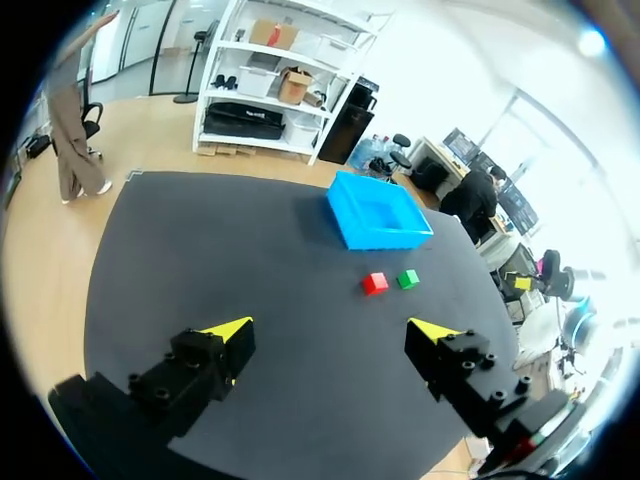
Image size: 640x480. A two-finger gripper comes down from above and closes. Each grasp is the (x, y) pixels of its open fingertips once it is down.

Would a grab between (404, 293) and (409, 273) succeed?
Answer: Yes

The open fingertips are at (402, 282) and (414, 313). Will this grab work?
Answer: No

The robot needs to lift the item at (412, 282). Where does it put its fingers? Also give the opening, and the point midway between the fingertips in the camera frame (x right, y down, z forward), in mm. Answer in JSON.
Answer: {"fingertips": [[395, 269], [414, 294]], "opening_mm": 69, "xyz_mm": [159, 78, 419]}

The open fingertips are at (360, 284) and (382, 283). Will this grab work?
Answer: Yes

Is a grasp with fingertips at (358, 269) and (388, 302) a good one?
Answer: Yes

